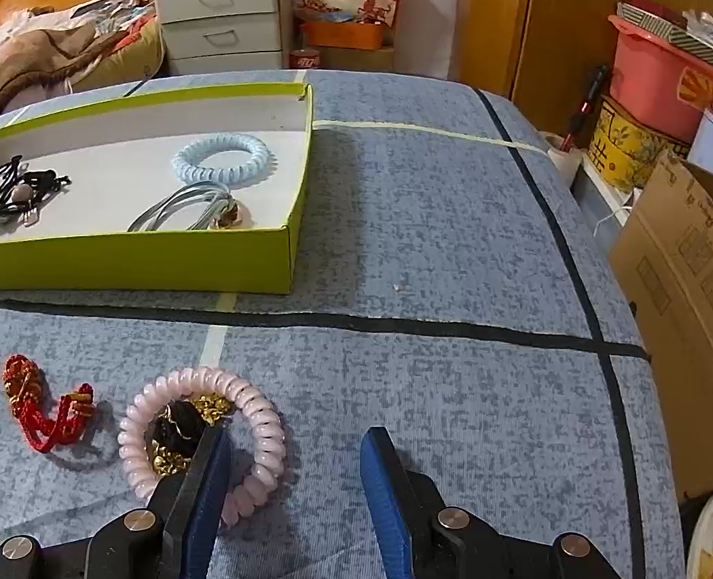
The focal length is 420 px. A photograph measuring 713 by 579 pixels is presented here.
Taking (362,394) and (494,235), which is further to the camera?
(494,235)

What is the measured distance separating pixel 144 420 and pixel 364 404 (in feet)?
0.231

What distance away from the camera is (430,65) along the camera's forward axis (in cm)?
155.8

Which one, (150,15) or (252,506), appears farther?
(150,15)

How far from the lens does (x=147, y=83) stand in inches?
12.76

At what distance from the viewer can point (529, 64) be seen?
811mm

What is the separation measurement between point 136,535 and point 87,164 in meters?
0.248

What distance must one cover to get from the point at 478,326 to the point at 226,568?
120 mm

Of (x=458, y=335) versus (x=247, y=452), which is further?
(x=458, y=335)

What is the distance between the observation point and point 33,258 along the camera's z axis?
0.440 feet

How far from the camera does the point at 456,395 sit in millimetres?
134

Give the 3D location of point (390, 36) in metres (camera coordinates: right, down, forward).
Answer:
(0.162, -0.966, 1.385)

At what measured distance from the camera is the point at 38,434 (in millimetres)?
108

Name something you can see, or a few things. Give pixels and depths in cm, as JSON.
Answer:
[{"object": "small charm", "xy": [187, 206], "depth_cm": 19.0}, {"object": "white floor", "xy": [104, 188], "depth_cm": 20.3}]

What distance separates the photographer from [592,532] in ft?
0.337

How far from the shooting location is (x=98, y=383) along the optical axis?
12.5 cm

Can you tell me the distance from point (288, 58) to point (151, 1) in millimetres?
626

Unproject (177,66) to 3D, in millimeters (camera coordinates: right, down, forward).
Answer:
(-547, -750, 1141)
